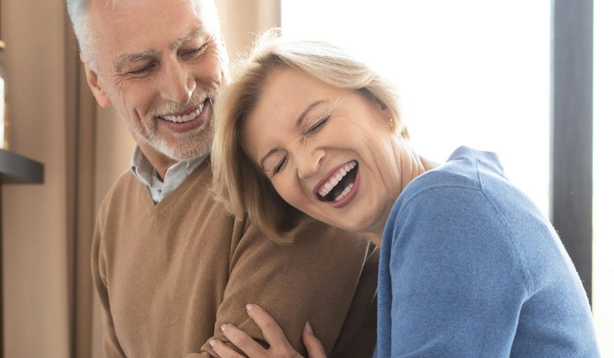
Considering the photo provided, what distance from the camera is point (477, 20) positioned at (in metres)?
2.47

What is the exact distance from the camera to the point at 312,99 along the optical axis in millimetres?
1226

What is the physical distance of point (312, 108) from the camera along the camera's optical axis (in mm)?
1225

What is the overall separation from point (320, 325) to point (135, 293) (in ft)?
1.02

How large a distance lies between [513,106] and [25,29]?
1.24m

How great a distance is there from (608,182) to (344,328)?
54.4 inches

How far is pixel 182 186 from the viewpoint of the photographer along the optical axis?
1.44 meters

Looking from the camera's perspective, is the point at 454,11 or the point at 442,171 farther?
the point at 454,11

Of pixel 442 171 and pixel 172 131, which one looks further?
pixel 172 131

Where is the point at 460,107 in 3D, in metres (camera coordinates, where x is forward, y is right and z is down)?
(2.44, 0.38, -0.18)

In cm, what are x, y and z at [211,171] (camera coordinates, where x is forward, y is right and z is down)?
(143, -14, -1)

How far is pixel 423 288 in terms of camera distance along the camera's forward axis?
0.96 metres

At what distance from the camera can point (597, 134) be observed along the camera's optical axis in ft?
8.31

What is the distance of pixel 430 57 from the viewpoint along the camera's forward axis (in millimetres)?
2445

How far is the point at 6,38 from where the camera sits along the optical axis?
89.6 inches

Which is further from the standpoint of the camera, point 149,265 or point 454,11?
point 454,11

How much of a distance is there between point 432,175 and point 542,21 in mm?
1623

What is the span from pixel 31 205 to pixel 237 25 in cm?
66

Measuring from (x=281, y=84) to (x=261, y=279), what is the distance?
0.26 meters

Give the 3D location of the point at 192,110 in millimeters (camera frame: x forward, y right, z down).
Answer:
(1399, -169, -101)

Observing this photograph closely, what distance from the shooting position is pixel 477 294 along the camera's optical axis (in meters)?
0.94

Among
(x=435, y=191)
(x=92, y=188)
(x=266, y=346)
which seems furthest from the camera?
(x=92, y=188)

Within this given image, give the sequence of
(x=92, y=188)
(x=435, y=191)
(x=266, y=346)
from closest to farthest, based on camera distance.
1. (x=435, y=191)
2. (x=266, y=346)
3. (x=92, y=188)
